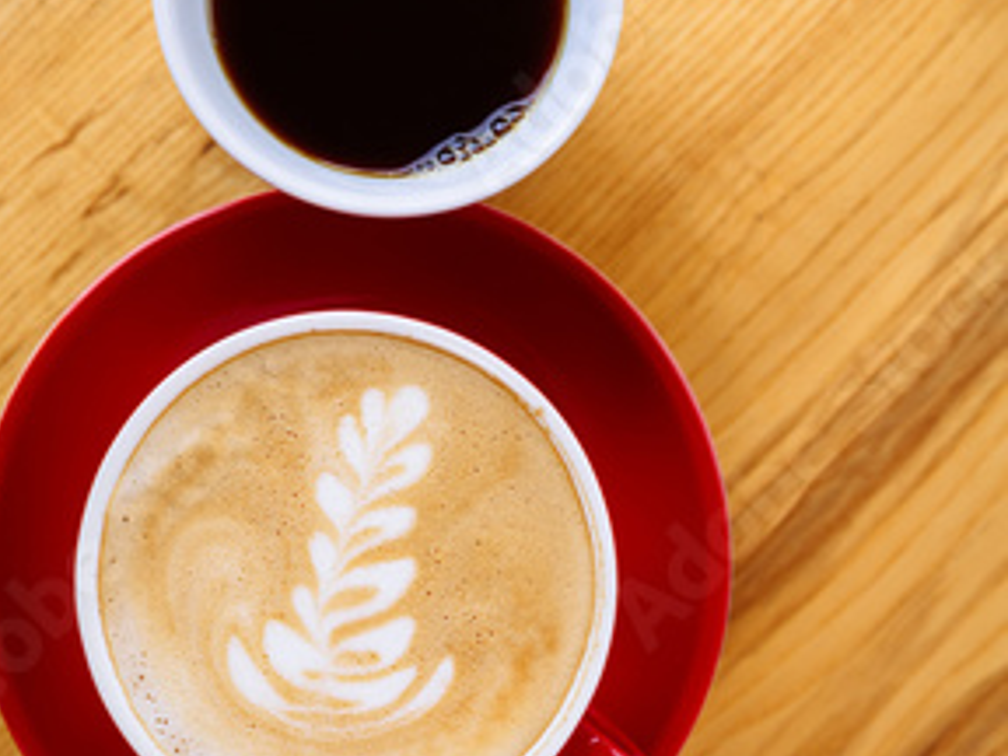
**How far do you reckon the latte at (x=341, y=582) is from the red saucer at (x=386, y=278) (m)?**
0.061

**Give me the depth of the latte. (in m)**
0.390

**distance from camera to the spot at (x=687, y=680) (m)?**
0.407

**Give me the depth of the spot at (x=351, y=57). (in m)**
0.407

